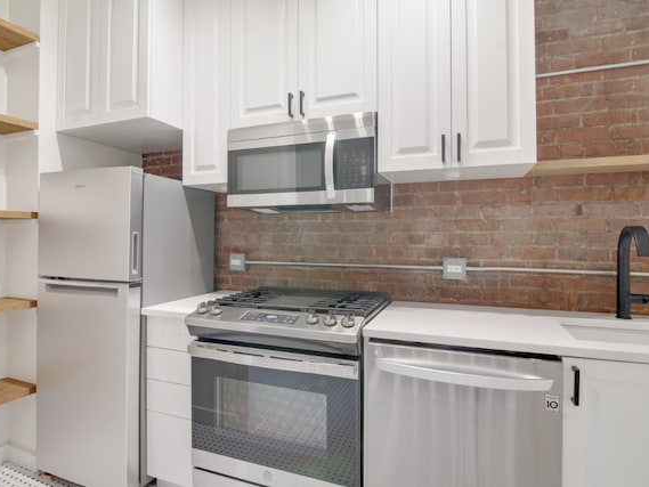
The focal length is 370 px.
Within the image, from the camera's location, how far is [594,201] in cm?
181

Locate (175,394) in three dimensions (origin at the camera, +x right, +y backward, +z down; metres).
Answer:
(-0.74, -1.82, 0.75)

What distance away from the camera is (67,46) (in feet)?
7.08

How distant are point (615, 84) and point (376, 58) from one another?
1119 mm

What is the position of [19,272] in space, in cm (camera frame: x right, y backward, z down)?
(-179, -213, 17)

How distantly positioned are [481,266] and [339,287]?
0.80 meters

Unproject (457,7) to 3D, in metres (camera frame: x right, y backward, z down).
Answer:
(0.57, -1.60, -1.01)

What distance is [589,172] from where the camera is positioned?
1777mm

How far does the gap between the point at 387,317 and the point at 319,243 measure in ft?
2.52

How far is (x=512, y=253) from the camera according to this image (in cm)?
192

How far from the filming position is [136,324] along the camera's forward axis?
1847mm

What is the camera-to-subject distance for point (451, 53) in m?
1.62

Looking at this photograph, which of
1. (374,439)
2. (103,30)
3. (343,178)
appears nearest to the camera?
(374,439)

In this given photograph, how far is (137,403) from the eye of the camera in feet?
6.08

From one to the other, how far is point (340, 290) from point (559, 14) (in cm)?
178

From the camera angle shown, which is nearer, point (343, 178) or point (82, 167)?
point (343, 178)

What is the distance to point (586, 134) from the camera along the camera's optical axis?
181 cm

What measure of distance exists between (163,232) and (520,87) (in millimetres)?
1860

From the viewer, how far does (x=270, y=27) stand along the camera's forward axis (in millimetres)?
1908

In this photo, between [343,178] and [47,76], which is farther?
[47,76]

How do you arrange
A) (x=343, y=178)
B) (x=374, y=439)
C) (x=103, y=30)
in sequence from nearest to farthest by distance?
(x=374, y=439)
(x=343, y=178)
(x=103, y=30)

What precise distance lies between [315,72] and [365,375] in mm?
1434

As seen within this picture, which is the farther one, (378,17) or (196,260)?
(196,260)
